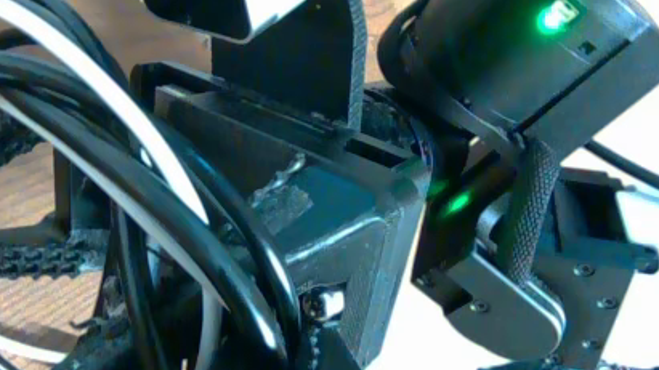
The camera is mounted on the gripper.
The camera is separated from point (393,221) by 10.3 cm.
In this image, the depth of point (517,349) is roughly 19.6 cm.
Measured from the camera, point (214,87) is 14.0 cm away.
The camera sees point (273,47) at a depth of 13.7 cm.
The estimated depth of point (573,356) from the camera is 20.9 cm.
